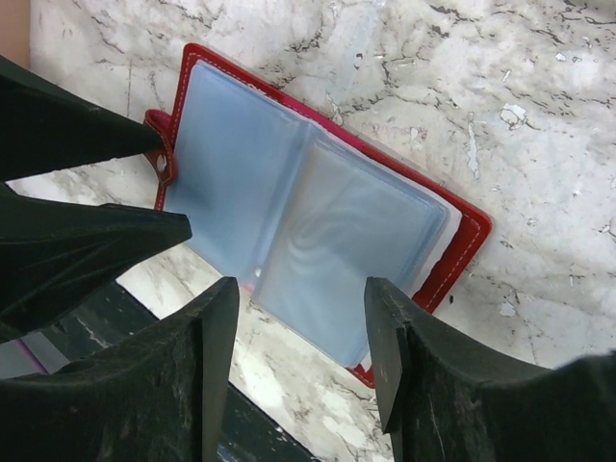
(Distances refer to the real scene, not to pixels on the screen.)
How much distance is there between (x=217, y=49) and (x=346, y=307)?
0.13m

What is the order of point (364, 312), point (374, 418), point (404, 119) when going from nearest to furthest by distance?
1. point (404, 119)
2. point (364, 312)
3. point (374, 418)

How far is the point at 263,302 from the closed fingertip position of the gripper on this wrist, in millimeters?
73

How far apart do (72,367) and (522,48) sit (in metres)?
0.15

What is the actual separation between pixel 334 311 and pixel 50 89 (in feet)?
0.51

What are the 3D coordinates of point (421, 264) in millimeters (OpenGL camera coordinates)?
(45, -13, -166)

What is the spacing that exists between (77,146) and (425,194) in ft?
0.53

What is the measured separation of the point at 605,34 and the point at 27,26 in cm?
30.7

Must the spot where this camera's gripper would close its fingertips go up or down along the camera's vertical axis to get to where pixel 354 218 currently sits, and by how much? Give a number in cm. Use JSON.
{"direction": "up", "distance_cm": 2.5}

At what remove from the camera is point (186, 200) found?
22.4 centimetres

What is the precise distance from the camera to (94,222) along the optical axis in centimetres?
15.5

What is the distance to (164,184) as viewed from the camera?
22.9 cm

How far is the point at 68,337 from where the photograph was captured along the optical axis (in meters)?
0.36

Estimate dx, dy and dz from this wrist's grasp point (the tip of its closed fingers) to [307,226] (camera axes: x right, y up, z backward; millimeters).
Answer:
(2, 21, -40)

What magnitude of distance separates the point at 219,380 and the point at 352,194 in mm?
90

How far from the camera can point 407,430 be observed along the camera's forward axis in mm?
87

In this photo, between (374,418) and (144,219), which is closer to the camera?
(144,219)

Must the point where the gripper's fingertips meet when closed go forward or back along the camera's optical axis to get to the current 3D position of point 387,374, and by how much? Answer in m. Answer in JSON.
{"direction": "back", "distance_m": 0.040}

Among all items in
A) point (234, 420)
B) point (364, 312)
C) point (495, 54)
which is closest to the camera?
point (495, 54)

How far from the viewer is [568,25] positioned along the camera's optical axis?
12.4 cm

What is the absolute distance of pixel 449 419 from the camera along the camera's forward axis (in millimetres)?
60

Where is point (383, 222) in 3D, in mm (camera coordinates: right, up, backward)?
(31, 3, -168)

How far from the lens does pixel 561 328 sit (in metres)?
0.15

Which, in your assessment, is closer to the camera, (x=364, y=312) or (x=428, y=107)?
(x=428, y=107)

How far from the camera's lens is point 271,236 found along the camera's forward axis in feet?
0.66

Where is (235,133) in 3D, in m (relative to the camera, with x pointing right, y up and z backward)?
(-0.034, 0.046, -0.196)

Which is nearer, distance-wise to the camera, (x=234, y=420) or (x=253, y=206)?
(x=253, y=206)
